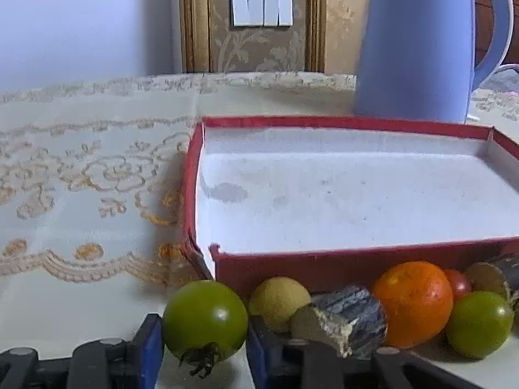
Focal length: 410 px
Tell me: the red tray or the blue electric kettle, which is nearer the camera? The red tray.
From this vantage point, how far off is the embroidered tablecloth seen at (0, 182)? Approximately 34.1 cm.
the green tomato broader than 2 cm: Yes.
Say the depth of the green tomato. Approximately 13.5 cm.
